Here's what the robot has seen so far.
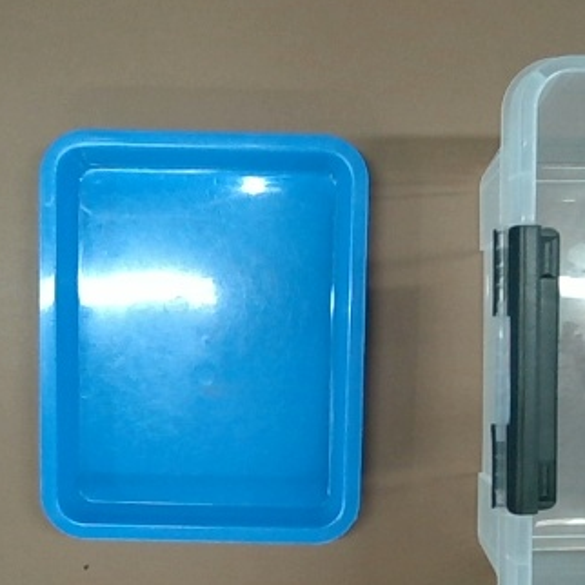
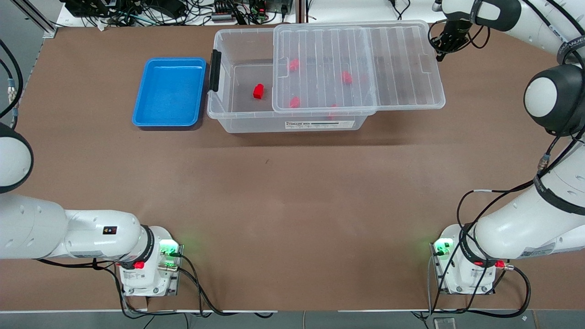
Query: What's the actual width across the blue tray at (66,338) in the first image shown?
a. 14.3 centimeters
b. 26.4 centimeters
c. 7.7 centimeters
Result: b
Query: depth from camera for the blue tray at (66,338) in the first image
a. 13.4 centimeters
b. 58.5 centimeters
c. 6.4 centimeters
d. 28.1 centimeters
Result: b
